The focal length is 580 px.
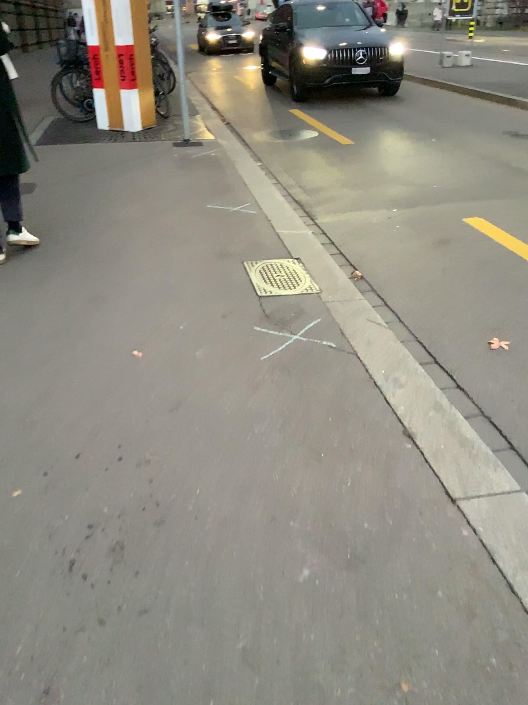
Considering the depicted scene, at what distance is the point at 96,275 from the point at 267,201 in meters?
1.90

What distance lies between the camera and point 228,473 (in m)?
1.95

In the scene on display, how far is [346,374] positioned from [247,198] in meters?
2.75

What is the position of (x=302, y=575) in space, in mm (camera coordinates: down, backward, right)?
(628, -1589, 108)

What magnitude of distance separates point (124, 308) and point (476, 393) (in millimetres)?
1757

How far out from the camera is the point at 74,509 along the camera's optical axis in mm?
1791

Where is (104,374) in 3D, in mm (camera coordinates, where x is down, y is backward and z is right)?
(125, -2463, -669)

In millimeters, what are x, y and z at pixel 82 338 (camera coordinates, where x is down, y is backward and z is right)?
(-28, -2732, -845)

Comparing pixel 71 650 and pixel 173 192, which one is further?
pixel 173 192

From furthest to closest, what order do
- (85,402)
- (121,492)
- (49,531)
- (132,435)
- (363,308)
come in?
(363,308), (85,402), (132,435), (121,492), (49,531)

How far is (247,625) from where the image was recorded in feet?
4.78

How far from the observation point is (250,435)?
2.13 metres

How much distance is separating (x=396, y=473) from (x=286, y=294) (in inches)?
58.3

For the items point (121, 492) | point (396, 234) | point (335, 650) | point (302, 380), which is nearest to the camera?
point (335, 650)

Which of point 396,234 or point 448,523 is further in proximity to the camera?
point 396,234

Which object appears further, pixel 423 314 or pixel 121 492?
pixel 423 314

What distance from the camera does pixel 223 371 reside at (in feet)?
8.18

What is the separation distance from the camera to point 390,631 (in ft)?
4.75

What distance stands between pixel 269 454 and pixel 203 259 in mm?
1905

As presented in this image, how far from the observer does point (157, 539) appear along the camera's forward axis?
5.55ft

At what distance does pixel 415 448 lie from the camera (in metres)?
2.07

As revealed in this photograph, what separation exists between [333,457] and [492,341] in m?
1.27

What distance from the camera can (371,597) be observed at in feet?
5.02
